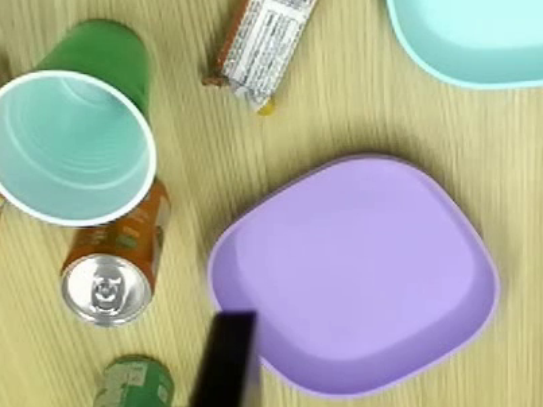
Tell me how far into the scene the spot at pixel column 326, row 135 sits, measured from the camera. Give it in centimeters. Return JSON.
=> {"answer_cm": 65.6}
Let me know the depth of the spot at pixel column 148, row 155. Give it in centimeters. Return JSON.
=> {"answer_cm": 53.2}
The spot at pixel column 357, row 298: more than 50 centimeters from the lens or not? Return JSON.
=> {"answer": true}
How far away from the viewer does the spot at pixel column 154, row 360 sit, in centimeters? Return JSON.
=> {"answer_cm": 75.5}
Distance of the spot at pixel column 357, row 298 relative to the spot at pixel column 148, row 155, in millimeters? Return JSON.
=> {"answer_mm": 249}
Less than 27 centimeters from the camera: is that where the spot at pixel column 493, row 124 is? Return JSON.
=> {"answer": false}
